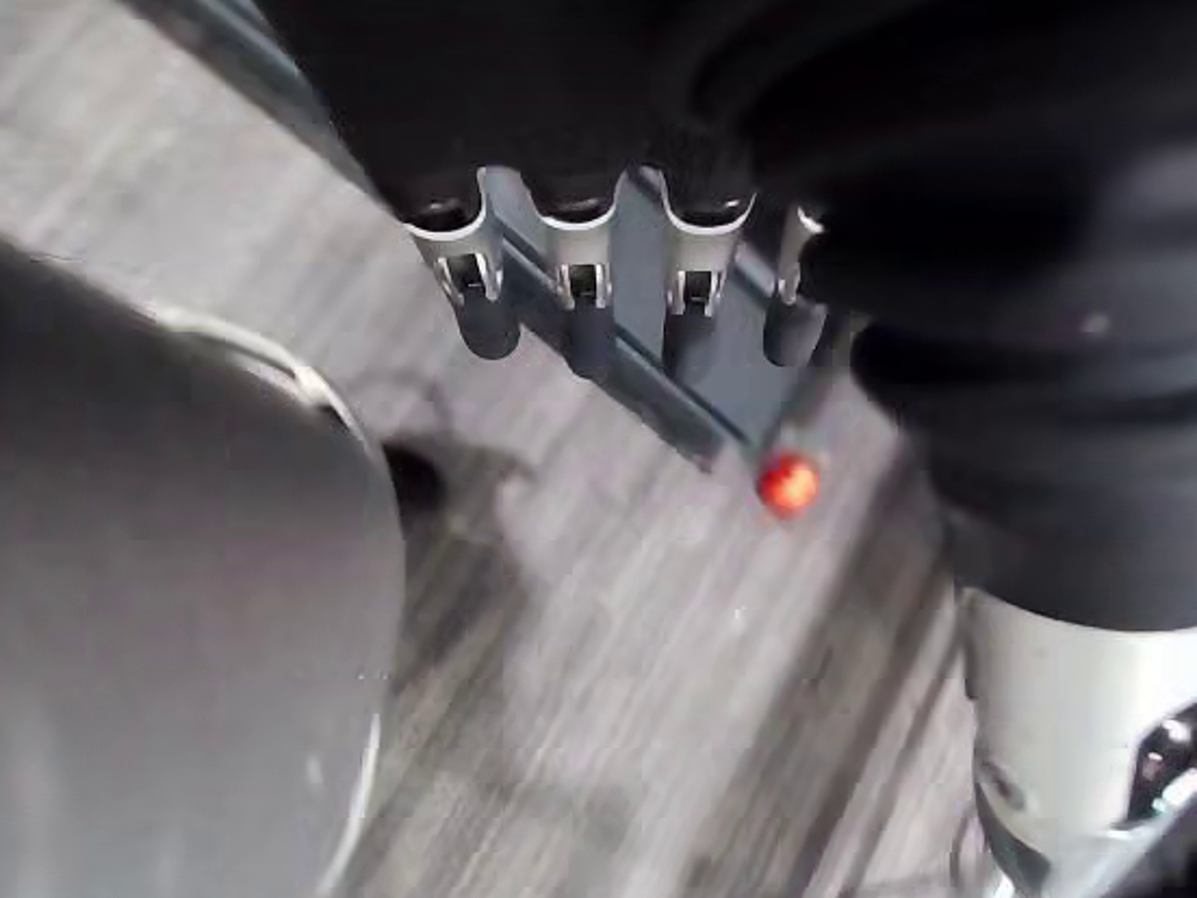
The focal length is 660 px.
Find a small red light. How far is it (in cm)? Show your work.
Position in the image: (788, 484)
Edges: (767, 505), (810, 462)
Apparent size = √((810 - 767)² + (505 - 462)²) = 61 px
Physical size ≈ 6.9 cm
Distance = focal length × physical size / apparent size = 660 × 6.9 / 61 = 74.7 cm
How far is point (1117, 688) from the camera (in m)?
0.09
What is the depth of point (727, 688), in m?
0.75
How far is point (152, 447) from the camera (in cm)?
13.3
